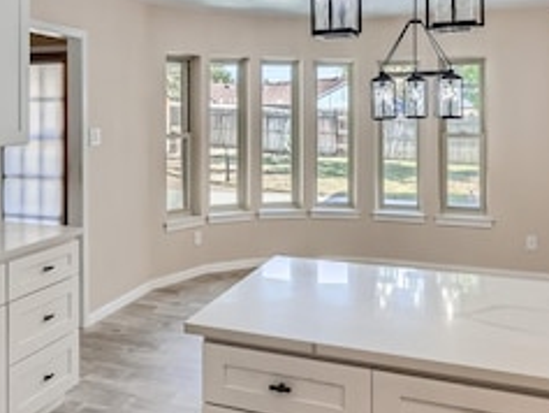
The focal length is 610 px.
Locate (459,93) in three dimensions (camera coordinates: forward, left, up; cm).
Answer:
(397, -117, 75)

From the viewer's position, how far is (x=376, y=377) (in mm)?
1735

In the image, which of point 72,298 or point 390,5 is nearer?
point 72,298

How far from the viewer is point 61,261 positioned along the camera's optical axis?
3.09 meters

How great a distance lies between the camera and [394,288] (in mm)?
2251

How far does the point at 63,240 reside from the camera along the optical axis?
3.09 meters

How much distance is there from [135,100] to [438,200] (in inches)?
120

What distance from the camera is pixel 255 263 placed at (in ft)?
20.7

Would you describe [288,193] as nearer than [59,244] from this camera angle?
No

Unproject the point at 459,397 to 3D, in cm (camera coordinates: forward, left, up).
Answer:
(168, -45, -46)

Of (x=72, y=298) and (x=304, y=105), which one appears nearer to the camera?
(x=72, y=298)

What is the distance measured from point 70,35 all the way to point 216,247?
2.68 meters

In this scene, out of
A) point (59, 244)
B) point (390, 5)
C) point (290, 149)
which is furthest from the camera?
point (290, 149)

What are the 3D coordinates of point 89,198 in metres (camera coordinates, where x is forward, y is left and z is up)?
(4.39, 1.38, 0.08)

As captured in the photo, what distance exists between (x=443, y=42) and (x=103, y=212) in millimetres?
3471

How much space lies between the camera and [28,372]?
292cm

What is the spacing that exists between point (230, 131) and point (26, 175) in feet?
6.84

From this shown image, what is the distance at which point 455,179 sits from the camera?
6.05 meters

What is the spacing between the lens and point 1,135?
3008mm

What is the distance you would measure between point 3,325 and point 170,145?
10.1 ft

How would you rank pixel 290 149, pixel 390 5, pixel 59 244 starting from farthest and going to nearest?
1. pixel 290 149
2. pixel 390 5
3. pixel 59 244

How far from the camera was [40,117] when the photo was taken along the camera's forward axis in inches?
181

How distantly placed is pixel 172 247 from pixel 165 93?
140 cm
